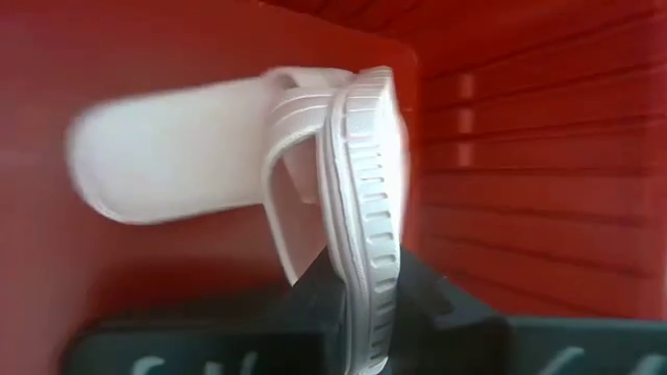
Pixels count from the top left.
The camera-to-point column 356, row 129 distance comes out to 8.9cm.
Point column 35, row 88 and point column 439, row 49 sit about 31.8cm from each other.
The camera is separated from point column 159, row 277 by 23.3cm.
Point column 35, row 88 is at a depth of 19.4cm.
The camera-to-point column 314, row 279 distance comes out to 7.3cm.
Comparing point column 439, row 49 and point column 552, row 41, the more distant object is point column 439, row 49.
